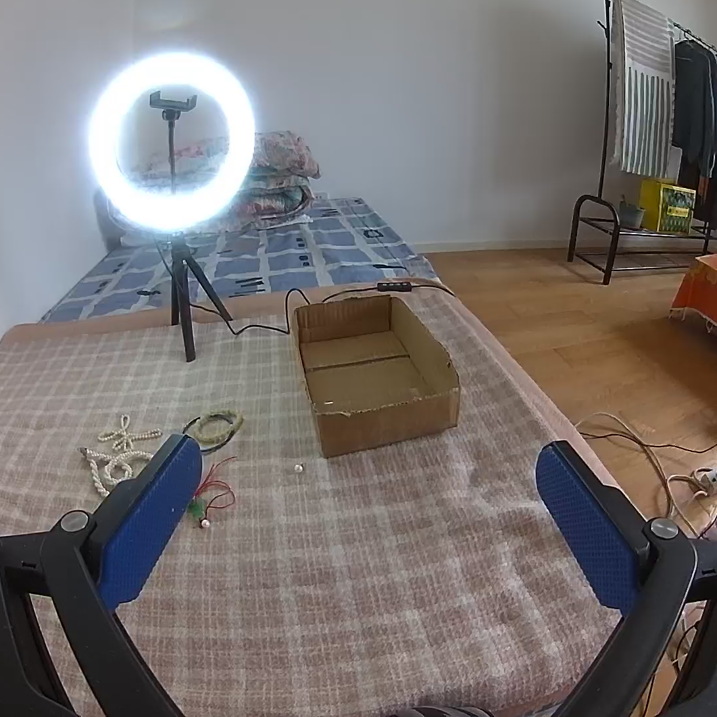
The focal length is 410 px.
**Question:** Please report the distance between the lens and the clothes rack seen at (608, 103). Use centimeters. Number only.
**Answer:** 147.2

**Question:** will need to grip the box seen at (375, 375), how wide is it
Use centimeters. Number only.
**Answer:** 19.3

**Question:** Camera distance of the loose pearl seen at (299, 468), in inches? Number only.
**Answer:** 16.1

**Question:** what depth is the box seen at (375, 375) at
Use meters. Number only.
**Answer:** 0.555

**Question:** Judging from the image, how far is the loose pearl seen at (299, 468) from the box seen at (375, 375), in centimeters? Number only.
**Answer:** 18.8

